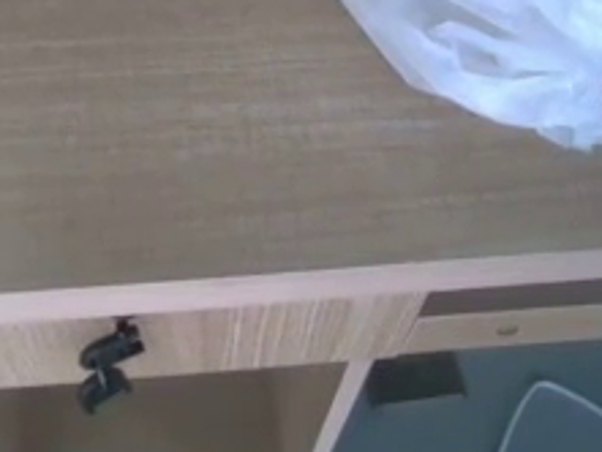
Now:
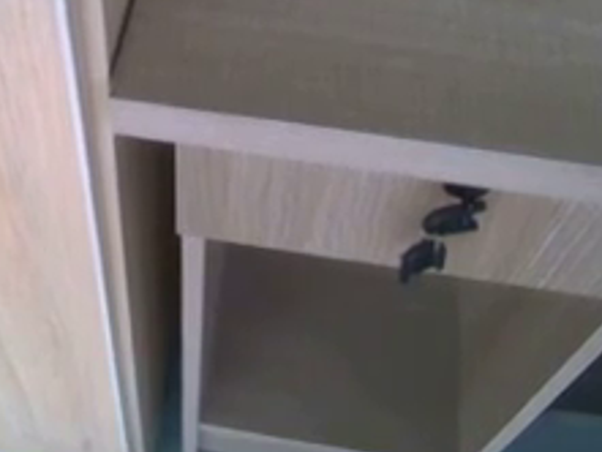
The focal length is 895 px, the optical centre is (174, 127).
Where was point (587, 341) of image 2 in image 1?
[342, 384]
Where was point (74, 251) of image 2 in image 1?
out of view
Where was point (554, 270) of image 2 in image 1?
[258, 351]
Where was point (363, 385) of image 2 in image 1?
[184, 436]
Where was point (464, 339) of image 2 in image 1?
hidden
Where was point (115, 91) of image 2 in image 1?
out of view
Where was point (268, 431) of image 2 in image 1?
out of view
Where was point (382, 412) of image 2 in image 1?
out of view
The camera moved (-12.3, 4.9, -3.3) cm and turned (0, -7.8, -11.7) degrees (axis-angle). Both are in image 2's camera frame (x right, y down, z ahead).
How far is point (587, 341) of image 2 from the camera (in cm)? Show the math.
In image 1: (342, 384)
Lens distortion: small
Corrected for the turn = (342, 384) rotated by (0, 7.8, 11.7) degrees = (413, 434)
Disparity in x = 413 - 587 = -174 px
Pixels from centre = 413 - 174 = 239 px
Depth = (focal length × move right - pixels from centre × move ahead) / disparity = (895 × (-12.3) - 239 × (-3.3)) / (-174) = (-11008.5 - (-788.7)) / (-174) = -10219.8 / (-174) = 58.7 cm
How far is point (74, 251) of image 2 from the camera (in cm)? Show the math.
In image 1: out of view, so can't triangulate
Depth by eye ≈ 49.7 cm
